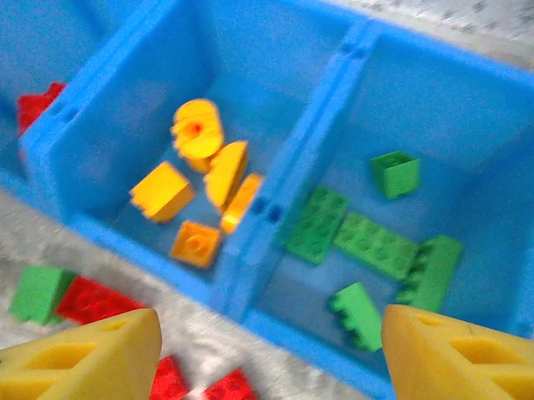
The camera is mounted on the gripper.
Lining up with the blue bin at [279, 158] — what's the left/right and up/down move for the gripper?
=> Right by 7 millimetres and up by 10 millimetres
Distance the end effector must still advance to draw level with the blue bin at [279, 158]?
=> 122 millimetres
